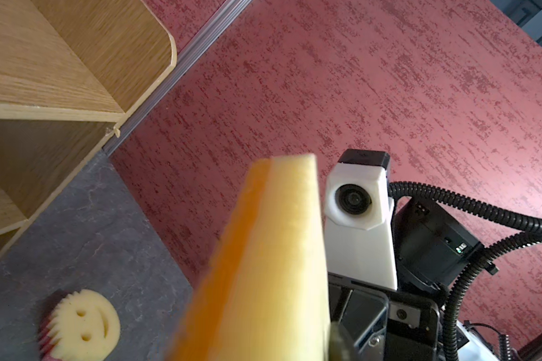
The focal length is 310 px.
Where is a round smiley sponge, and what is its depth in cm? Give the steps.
Location: (79, 338)
Edge pixels: (51, 310), (105, 357)
Apparent size = √((105 − 51)² + (357 − 310)²) = 72 px
Real size ≈ 9.6 cm
Depth = focal length × real size ÷ apparent size = 310 × 9.6 ÷ 72 = 41.3 cm
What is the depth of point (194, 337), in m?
0.062
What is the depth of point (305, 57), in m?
0.786
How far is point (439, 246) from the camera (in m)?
0.244
